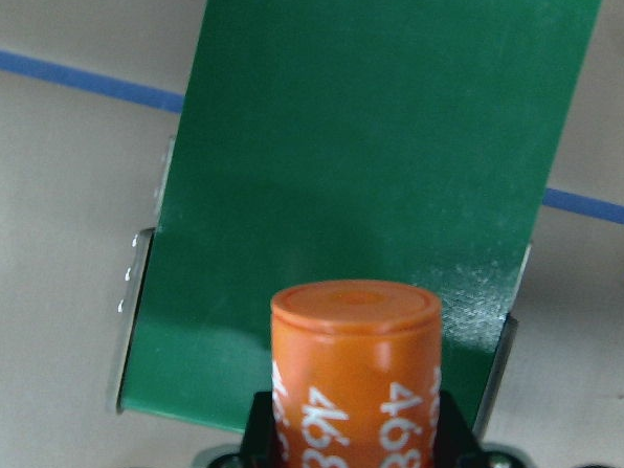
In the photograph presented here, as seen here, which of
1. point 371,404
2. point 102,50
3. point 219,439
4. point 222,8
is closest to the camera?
point 371,404

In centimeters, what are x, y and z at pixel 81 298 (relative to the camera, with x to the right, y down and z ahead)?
(-12.9, 3.6, 27.2)

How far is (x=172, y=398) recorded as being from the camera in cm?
20.2

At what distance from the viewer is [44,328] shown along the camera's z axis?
0.899ft

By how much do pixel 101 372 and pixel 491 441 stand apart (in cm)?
23.0

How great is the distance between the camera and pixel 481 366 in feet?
0.662

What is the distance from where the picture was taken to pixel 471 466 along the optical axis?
11.3cm

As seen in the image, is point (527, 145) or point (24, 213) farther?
point (24, 213)

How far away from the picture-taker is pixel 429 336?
117 mm

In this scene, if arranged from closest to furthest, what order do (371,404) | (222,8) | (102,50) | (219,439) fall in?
(371,404), (222,8), (102,50), (219,439)

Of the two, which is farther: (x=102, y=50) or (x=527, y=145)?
(x=102, y=50)

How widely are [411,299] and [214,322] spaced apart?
10.3cm

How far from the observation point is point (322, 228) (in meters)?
0.195

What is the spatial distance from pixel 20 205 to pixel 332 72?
0.625 feet

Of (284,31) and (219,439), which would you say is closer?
(284,31)

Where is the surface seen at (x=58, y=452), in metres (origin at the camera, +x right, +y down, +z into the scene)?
(-0.147, 0.127, 0.281)

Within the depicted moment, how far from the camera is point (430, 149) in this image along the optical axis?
192 mm

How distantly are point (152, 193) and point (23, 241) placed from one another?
0.250 ft

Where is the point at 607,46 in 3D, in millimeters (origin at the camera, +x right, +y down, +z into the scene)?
(162, -103, 262)

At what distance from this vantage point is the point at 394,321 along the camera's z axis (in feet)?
0.359

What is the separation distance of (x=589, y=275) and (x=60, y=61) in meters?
0.316

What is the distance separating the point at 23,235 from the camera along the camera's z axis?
0.269 m

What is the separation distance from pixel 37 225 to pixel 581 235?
30.4 centimetres
